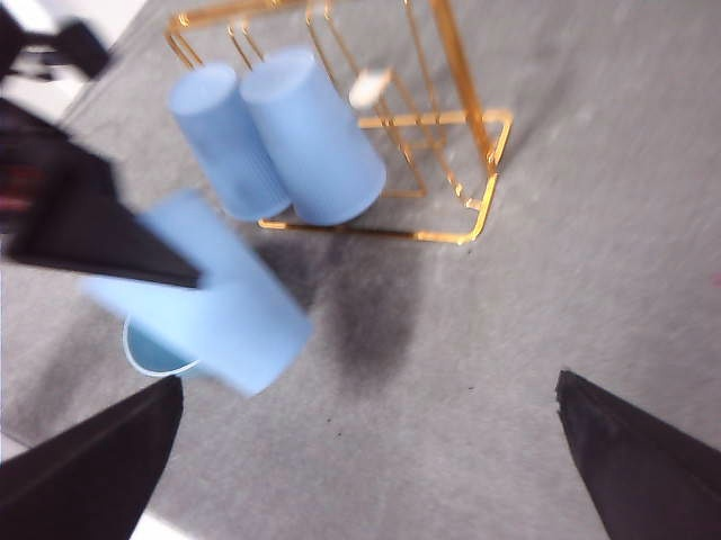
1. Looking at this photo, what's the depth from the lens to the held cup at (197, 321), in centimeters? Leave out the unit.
24.0
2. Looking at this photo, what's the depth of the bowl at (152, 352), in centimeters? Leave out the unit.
41.7
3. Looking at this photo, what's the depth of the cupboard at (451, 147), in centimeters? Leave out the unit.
45.0
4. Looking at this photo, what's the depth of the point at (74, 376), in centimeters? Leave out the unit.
50.4
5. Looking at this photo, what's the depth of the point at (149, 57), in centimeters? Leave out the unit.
82.6
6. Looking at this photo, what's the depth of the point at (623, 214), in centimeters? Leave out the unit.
35.2
